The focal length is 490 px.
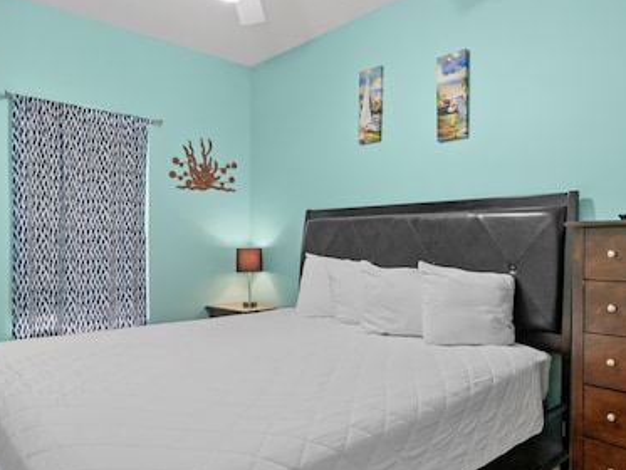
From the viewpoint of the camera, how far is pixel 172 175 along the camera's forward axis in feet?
13.5

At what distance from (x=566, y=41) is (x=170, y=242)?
3190 mm

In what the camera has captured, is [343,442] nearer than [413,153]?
Yes

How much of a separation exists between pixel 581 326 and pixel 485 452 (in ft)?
2.15

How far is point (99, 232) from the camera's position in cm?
375

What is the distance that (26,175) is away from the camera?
11.3 ft

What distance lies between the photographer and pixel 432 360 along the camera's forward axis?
2.03 m

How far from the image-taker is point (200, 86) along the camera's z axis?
4.30 meters

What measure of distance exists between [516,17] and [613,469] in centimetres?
230

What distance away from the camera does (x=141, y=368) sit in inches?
77.7

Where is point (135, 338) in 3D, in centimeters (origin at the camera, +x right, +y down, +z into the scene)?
(-89, 53, 255)

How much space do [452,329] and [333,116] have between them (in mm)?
2092

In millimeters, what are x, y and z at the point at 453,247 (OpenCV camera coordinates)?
(827, 73, 2765)

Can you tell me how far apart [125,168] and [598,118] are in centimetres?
323

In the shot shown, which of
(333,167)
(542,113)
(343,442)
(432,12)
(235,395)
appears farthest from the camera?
(333,167)

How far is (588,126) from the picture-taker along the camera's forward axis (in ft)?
7.72

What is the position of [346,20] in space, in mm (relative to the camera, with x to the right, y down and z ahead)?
(263, -1590, 3635)

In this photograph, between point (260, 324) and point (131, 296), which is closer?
point (260, 324)

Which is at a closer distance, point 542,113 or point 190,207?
point 542,113

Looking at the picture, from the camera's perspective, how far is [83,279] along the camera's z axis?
12.0 ft

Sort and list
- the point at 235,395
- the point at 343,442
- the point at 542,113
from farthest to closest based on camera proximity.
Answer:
the point at 542,113
the point at 235,395
the point at 343,442

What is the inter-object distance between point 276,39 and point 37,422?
336 centimetres

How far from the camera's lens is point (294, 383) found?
5.74ft
